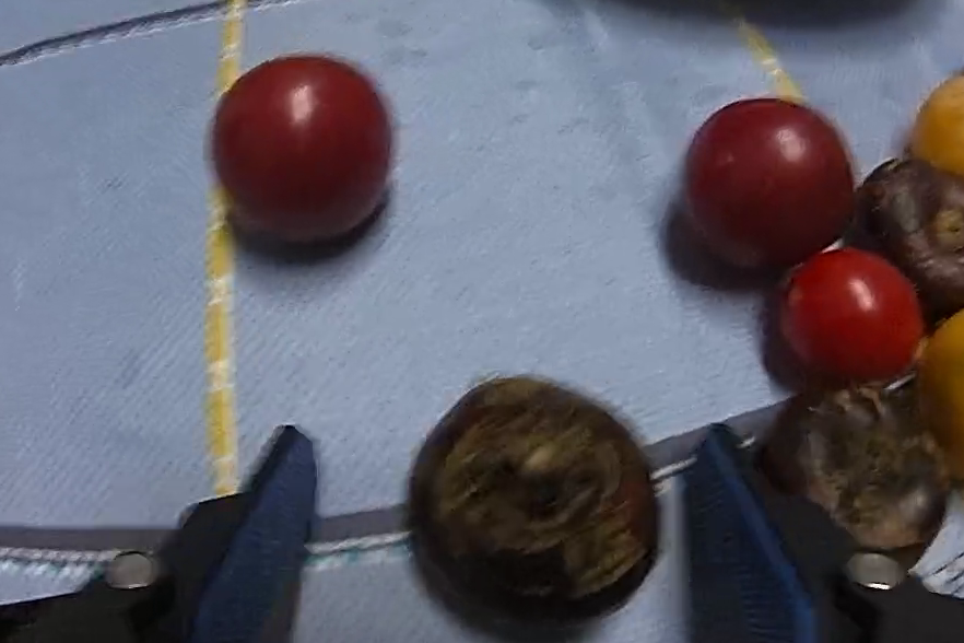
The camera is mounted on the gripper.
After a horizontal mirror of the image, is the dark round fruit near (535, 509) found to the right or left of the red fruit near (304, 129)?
left
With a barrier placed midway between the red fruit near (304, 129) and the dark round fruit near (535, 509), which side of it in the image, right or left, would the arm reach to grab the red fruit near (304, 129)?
left
